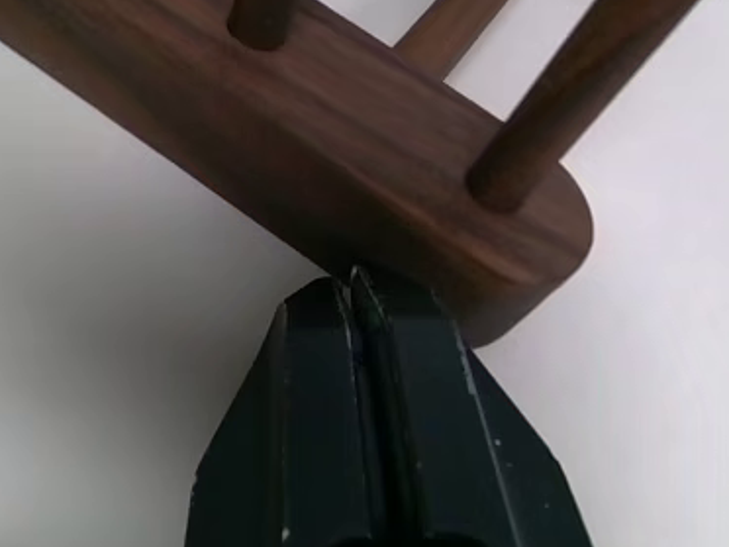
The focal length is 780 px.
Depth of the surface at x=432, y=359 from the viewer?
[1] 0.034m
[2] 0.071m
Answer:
2
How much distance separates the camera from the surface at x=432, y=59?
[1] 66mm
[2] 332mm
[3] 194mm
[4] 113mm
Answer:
4
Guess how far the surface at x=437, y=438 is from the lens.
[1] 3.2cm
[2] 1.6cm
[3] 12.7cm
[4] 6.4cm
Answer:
4
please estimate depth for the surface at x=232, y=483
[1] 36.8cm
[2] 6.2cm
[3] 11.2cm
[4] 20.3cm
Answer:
2
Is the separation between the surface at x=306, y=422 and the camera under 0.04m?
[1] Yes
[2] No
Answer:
2
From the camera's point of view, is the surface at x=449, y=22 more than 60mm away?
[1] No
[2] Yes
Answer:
2
